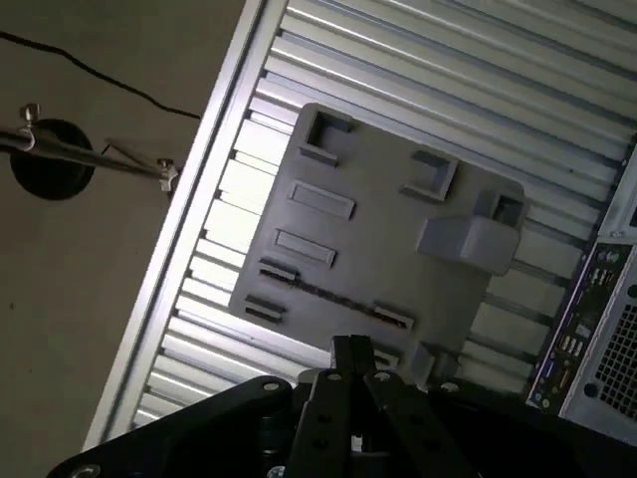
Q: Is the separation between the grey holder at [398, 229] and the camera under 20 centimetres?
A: No
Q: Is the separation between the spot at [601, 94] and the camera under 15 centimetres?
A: No
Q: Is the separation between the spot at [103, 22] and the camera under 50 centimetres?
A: No
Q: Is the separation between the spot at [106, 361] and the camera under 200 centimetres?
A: Yes
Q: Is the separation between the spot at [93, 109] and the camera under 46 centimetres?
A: No
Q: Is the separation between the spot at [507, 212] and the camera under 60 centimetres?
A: Yes
